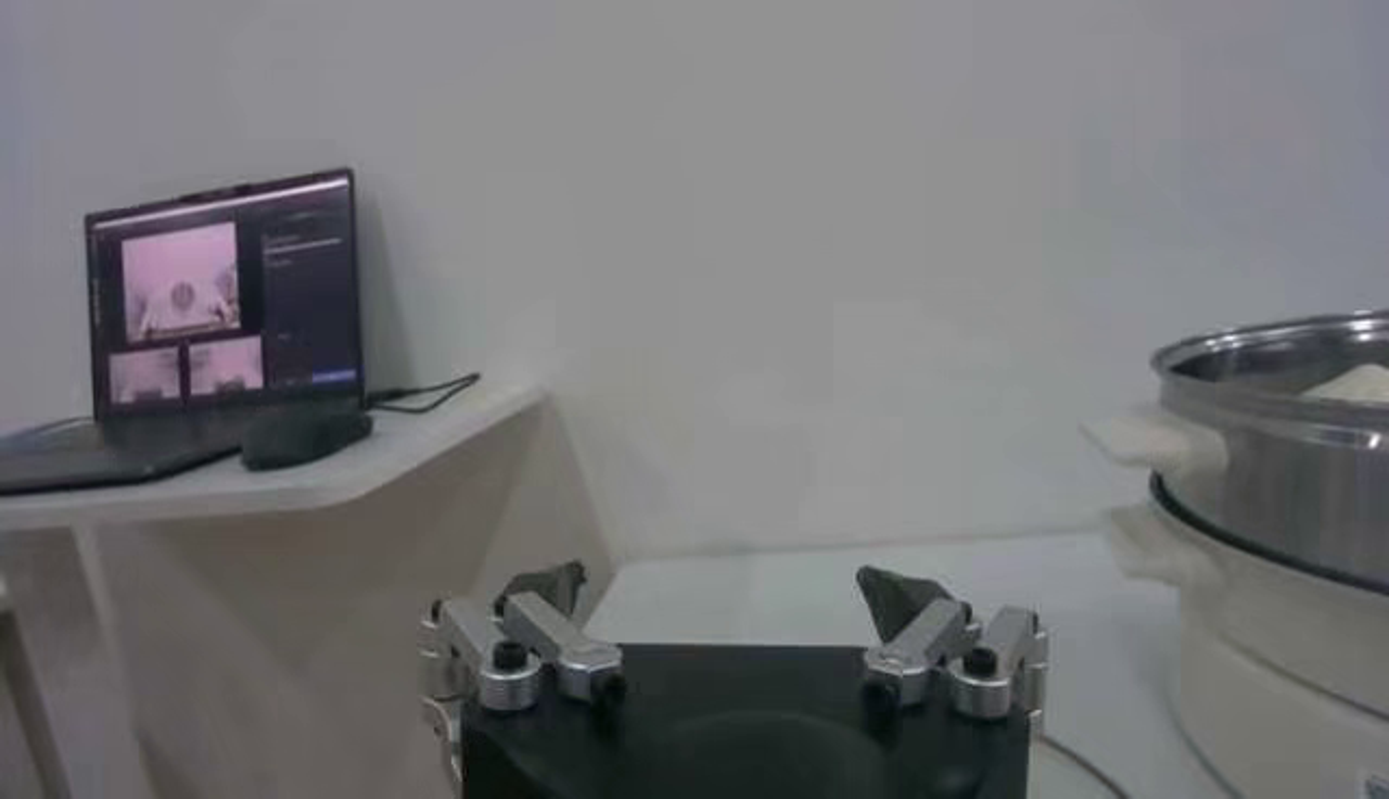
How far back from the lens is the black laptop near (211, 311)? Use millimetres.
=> The scene depth at the black laptop near (211, 311) is 793 millimeters.
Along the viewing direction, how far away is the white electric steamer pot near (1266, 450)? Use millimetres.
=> The white electric steamer pot near (1266, 450) appears at a camera distance of 309 millimeters.
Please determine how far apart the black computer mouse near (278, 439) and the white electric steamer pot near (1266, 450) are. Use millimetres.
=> As the crow flies, the black computer mouse near (278, 439) to the white electric steamer pot near (1266, 450) is 590 millimeters.
